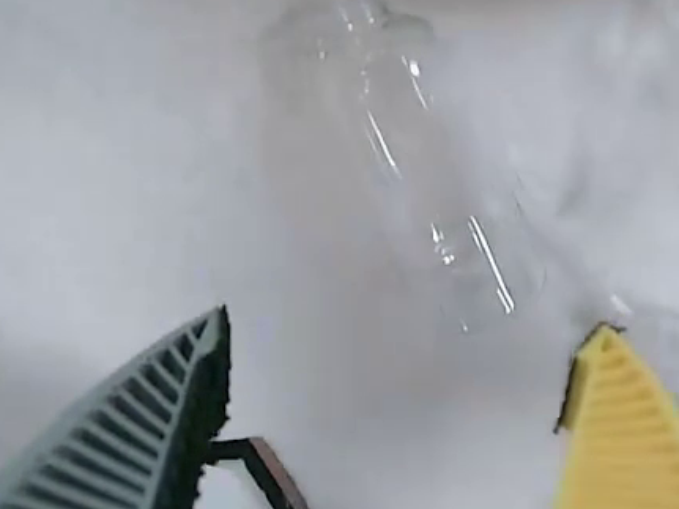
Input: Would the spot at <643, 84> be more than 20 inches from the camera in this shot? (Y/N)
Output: N
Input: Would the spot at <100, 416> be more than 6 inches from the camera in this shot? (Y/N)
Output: N
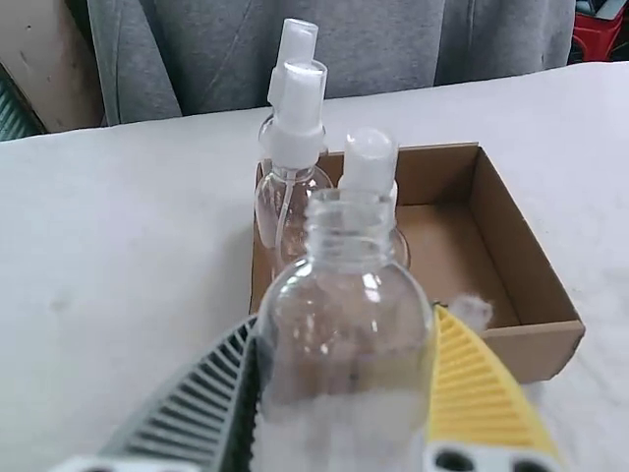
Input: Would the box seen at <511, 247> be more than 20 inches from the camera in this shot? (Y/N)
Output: N
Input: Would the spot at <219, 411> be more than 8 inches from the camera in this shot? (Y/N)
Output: N
